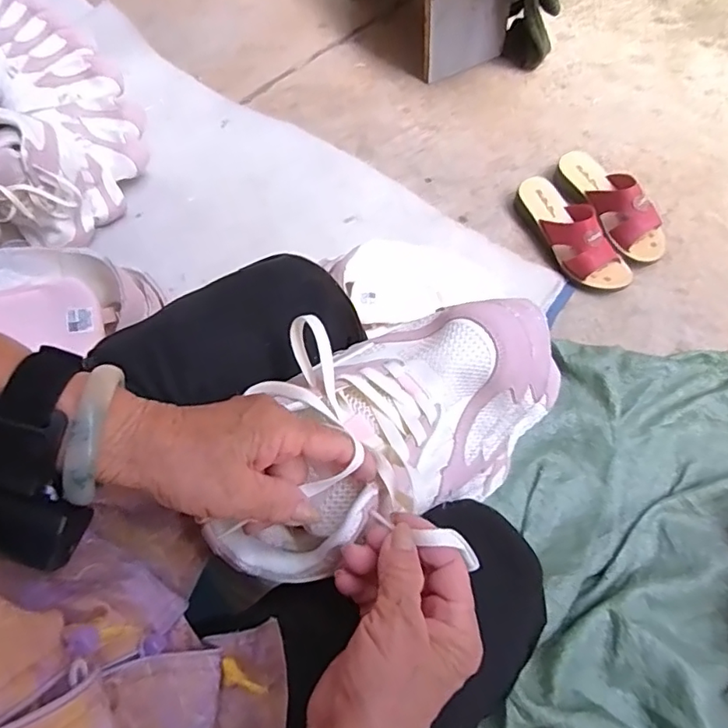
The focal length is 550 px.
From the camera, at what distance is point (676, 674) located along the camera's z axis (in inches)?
25.06

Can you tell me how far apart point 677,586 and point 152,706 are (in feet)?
2.135

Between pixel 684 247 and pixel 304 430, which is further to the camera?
pixel 684 247

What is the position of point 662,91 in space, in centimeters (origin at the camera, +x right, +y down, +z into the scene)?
(57.9, -53.0, 106.4)

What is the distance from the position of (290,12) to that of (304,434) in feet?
3.601

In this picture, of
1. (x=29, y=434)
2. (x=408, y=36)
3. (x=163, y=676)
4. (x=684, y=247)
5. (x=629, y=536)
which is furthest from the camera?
(x=408, y=36)

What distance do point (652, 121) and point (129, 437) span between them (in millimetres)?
1128

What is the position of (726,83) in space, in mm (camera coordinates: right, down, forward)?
(719, -556, 1087)

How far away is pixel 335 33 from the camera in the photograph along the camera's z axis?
1.074m

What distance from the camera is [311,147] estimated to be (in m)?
0.968

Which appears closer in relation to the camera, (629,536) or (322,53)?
(629,536)

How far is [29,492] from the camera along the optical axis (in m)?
0.256

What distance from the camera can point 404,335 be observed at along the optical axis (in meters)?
0.392

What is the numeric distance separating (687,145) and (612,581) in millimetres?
795

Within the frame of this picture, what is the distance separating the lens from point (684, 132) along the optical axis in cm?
102.2

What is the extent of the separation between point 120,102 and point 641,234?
2.830 ft

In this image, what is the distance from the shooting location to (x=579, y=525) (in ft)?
2.385

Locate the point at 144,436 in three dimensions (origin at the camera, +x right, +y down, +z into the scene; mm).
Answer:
(-100, 33, 250)

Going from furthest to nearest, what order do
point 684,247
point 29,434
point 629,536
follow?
point 684,247
point 629,536
point 29,434

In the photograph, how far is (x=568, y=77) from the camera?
1.062m

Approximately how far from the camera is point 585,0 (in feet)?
3.819

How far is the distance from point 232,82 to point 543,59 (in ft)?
1.967

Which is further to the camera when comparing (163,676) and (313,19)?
(313,19)
